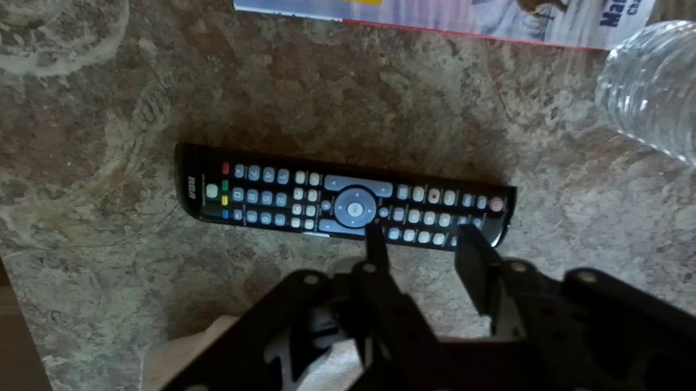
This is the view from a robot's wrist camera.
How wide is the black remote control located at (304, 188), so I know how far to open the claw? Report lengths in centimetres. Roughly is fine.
4 cm
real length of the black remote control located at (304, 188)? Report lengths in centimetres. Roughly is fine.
20 cm
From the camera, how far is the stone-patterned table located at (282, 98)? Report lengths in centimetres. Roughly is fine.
24 cm
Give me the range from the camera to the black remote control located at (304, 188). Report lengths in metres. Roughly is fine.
0.23 m
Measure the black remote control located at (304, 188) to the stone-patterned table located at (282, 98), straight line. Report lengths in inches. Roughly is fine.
2 in
